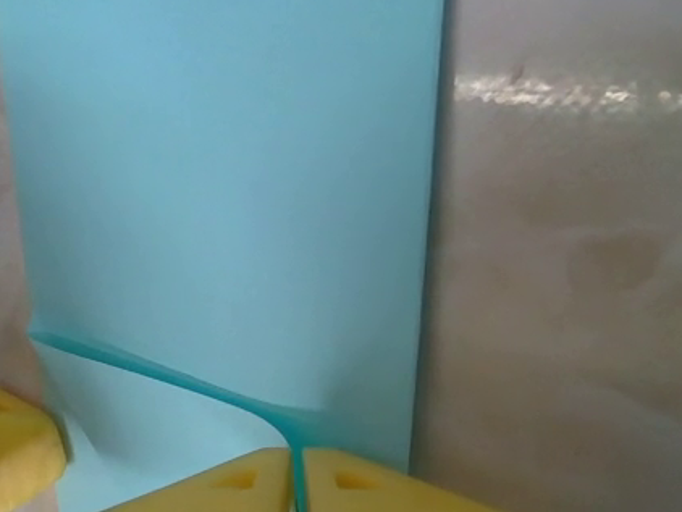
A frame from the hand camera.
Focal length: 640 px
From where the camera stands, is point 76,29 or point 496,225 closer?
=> point 496,225
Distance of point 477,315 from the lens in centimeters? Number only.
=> 8.3
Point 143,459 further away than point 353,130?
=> Yes.
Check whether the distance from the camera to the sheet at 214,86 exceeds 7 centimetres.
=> Yes.
